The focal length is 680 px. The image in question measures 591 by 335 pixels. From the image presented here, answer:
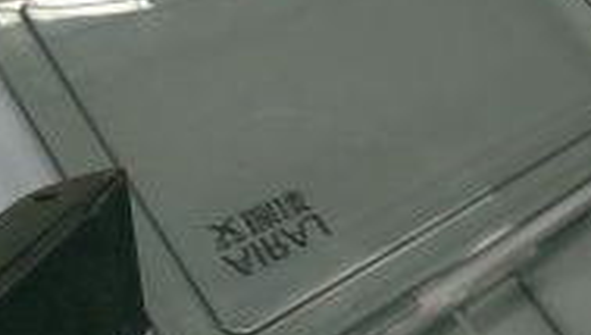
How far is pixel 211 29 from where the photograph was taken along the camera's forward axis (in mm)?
217

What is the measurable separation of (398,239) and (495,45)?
0.310 feet

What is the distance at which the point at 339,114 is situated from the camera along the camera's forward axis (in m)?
0.210

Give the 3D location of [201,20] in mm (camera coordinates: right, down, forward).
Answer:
(-28, -45, 218)

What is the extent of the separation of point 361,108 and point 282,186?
40 millimetres

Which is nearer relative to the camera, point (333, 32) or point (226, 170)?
point (226, 170)

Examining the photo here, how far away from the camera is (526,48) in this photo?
243mm

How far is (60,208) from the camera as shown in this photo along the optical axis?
0.079m

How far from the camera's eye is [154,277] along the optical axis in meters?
0.163

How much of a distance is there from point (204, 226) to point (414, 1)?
0.386 feet

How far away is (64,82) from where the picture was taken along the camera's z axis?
0.195 metres

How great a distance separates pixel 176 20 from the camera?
216mm

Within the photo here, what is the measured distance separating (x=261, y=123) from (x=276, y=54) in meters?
0.027

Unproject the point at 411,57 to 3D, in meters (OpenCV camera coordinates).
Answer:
(0.040, -0.037, 0.228)

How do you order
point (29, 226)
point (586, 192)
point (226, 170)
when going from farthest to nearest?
point (226, 170) > point (586, 192) > point (29, 226)

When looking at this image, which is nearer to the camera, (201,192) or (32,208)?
(32,208)

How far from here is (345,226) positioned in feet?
0.612
